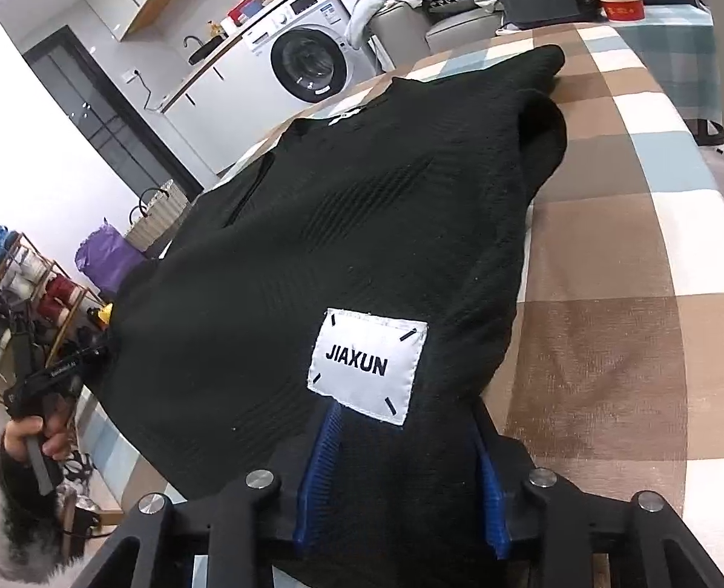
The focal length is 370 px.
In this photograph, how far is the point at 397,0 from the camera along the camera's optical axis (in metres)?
1.302

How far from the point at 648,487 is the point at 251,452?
0.176 m

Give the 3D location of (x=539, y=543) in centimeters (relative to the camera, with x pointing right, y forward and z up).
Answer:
(3.4, 5.5, -4.9)

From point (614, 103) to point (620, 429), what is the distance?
25.0 cm

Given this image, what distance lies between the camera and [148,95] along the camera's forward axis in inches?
102.38

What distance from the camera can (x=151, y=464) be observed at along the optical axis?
0.732 feet

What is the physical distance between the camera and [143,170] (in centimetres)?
275.0

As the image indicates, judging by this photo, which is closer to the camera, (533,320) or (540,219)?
(533,320)

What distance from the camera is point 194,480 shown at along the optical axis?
7.32 inches

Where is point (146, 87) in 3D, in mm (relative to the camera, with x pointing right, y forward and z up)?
(-1972, 2562, 1871)

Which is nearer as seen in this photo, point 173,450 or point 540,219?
point 540,219

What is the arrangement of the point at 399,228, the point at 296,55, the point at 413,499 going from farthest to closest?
the point at 296,55 > the point at 399,228 > the point at 413,499

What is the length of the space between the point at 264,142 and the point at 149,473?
26.05 inches

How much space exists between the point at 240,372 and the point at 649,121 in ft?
1.046

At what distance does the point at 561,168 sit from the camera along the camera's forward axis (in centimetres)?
19.6

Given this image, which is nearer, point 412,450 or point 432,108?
point 412,450

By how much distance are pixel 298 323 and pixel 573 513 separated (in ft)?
0.565

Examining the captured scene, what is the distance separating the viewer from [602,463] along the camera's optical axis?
0.312 feet

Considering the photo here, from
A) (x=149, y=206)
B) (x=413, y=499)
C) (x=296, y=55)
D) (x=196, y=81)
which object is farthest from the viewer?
(x=196, y=81)

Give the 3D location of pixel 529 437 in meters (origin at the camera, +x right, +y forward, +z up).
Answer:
(0.059, 0.117, -0.051)

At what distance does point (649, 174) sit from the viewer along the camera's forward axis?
154 millimetres

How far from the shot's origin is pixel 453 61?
1.533 feet

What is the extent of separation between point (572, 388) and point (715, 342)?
0.063 m
